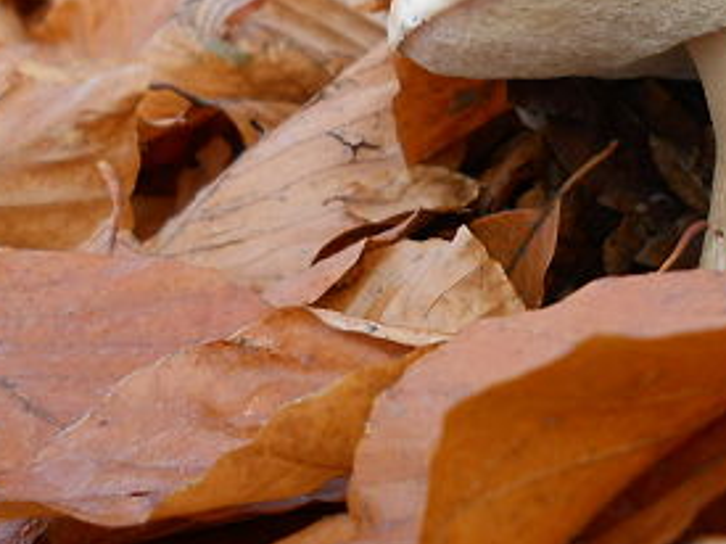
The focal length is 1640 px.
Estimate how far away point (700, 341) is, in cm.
17.3
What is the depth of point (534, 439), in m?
0.17
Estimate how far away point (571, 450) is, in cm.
17.7
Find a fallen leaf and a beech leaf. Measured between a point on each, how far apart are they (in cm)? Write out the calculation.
Fallen leaf: pixel (3, 357), depth ≈ 24.7 cm
Beech leaf: pixel (312, 183), depth ≈ 30.8 cm
Difference in the image plane ≈ 4.2 cm
Depth difference = 30.8 - 24.7 = 6.1 cm
Distance = √(difference in the image plane² + depth difference²) = √(4.2² + 6.1²) = 7.4 cm
